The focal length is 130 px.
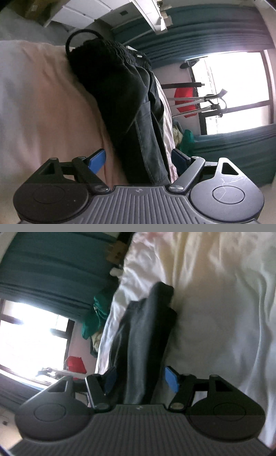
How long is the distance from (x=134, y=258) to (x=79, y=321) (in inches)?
53.78

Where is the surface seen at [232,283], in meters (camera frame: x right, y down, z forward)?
(0.119, -0.077, 0.123)

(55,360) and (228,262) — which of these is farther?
(55,360)

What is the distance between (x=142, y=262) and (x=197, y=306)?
30.4 centimetres

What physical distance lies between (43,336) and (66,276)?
985 millimetres

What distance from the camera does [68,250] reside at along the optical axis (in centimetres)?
132.8

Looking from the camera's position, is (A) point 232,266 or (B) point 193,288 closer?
(A) point 232,266

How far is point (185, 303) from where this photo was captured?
0.19 metres

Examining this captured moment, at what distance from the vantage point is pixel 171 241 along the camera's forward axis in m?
0.25

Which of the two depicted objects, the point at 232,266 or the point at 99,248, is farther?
the point at 99,248

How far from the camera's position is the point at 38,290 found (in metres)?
1.27

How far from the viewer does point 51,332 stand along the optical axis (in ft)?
5.36

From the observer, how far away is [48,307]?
1370 mm

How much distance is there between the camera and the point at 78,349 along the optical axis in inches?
69.61

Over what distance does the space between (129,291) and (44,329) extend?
6.266 ft

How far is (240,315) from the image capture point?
0.367ft

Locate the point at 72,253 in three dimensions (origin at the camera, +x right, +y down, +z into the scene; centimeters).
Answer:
(-101.8, -130.7, 136.2)

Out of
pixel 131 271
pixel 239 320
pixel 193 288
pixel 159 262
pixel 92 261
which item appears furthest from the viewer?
pixel 92 261

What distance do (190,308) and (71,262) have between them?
6.391 feet

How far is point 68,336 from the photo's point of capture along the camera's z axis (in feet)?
5.73

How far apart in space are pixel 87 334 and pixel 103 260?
1.11 m

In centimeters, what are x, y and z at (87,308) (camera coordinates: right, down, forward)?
(-72.1, -44.8, 157.1)

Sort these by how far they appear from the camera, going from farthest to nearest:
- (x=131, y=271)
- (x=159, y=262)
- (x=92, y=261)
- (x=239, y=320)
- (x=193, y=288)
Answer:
(x=92, y=261), (x=131, y=271), (x=159, y=262), (x=193, y=288), (x=239, y=320)
